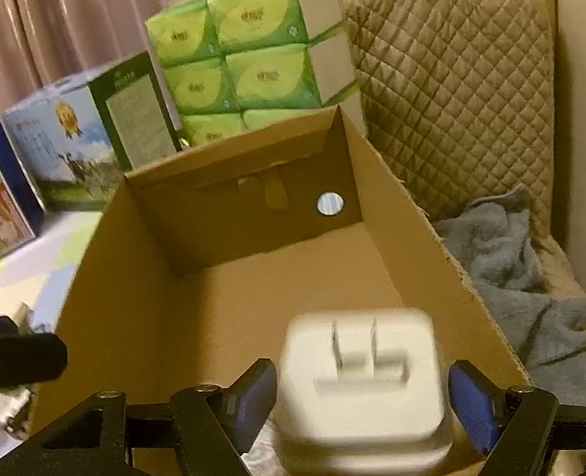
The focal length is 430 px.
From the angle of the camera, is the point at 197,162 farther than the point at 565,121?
No

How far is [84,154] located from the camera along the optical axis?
57.5 cm

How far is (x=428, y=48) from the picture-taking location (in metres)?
0.63

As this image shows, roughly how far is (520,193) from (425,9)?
36.9cm

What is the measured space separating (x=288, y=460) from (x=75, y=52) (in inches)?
62.92

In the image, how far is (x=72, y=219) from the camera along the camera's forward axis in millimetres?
657

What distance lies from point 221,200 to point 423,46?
43.6 centimetres

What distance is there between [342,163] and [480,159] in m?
0.42

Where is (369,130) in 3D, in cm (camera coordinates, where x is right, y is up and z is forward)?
(11.8, 17.1, 68.1)

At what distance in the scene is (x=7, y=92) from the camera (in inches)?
54.40

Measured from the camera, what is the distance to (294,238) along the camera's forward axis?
44.1 cm

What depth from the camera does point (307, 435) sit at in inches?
4.25

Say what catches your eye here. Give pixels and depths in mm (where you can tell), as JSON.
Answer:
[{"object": "cardboard box", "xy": [276, 292], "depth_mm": 396}, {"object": "white plug charger", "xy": [362, 374], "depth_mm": 117}, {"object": "green tissue packs", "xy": [252, 56], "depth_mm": 502}, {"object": "grey towel", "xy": [530, 292]}]

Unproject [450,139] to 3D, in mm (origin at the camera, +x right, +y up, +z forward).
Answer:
(261, 170, 700)

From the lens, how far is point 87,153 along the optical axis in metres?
0.57

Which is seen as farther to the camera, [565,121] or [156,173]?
[565,121]

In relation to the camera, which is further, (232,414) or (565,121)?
(565,121)

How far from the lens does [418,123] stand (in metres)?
0.69
